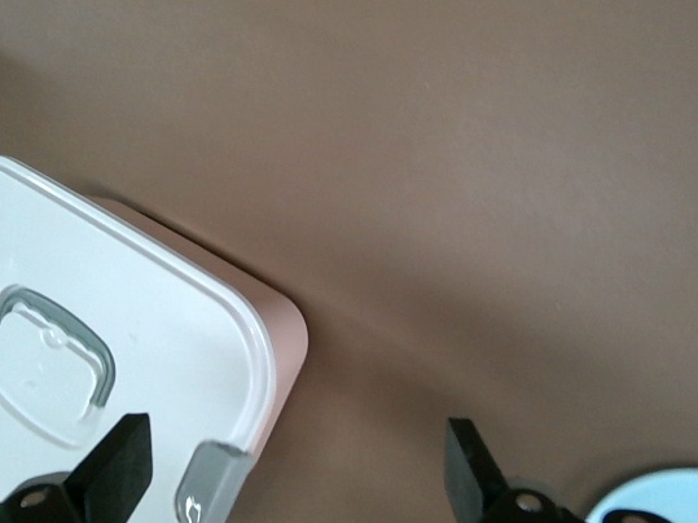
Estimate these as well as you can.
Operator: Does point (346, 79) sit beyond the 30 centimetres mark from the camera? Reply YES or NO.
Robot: YES
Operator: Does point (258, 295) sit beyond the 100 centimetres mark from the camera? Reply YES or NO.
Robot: NO
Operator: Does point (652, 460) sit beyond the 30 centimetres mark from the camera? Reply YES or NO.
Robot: YES
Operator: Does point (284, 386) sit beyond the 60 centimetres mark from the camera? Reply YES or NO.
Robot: NO
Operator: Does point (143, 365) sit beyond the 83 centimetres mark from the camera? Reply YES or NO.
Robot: NO
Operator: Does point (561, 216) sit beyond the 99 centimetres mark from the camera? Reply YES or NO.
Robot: NO
